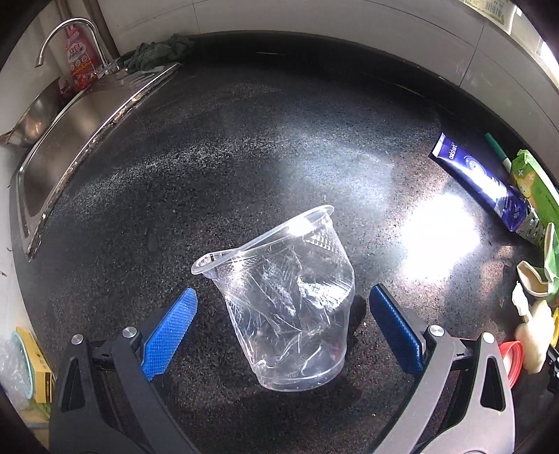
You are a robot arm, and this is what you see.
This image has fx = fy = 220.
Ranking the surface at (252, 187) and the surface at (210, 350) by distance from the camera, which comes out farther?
The surface at (252, 187)
